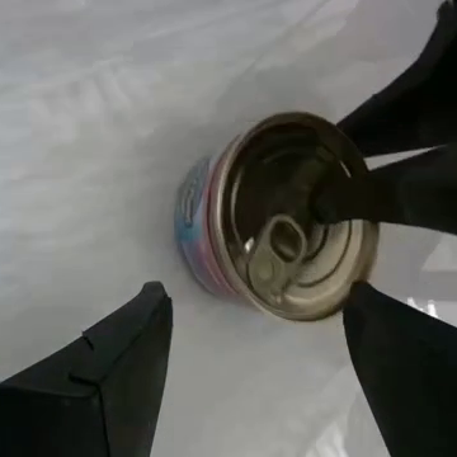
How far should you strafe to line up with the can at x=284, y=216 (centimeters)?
Probably 1.7 centimeters right.

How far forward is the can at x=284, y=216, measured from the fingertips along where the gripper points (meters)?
Something like 0.063 meters.

